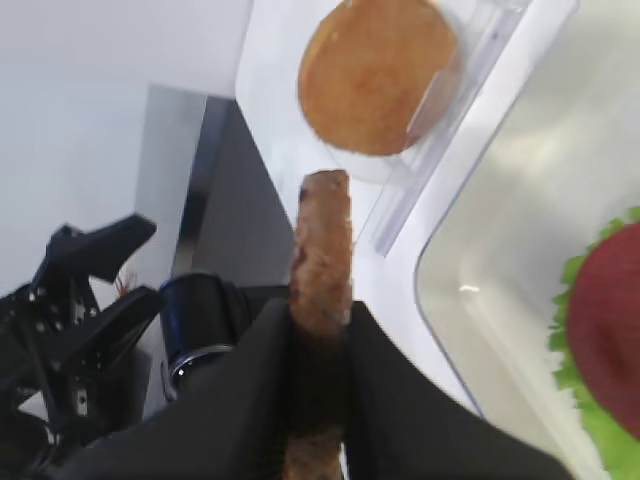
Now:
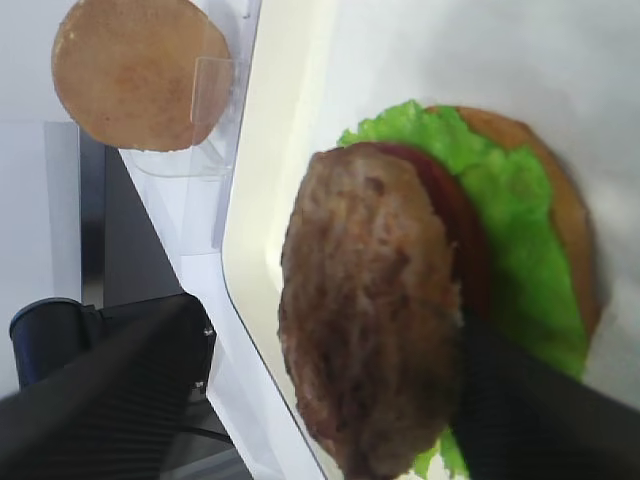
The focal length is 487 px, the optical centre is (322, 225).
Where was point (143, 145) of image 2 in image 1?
[357, 148]
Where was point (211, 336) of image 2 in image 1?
hidden
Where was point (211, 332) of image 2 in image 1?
hidden
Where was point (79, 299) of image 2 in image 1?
[169, 262]
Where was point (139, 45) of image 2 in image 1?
[388, 53]
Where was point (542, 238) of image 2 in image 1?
out of view
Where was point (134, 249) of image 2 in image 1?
[247, 228]
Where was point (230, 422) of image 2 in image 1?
hidden
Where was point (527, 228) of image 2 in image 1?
out of view
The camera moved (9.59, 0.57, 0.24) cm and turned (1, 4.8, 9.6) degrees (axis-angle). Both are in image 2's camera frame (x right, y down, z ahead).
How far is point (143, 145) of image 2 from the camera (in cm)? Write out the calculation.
In image 1: (357, 148)
Lens distortion: small
With the camera's turn undone = (357, 148) rotated by (-1, -4.8, -9.6) degrees = (304, 155)
Parallax in x = 304 - 143 = 161 px
Pixels from centre = 304 - 322 = -18 px
Depth = (focal length * move right - pixels from centre * move ahead) / parallax = (487 * 9.59 - (-18) * 0.24) / 161 = (4670.33 - (-4.32)) / 161 = 4674.65 / 161 = 29.0 cm
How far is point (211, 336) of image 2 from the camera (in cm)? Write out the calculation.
In image 1: hidden, so can't triangulate
Estimated depth ~ 44.7 cm
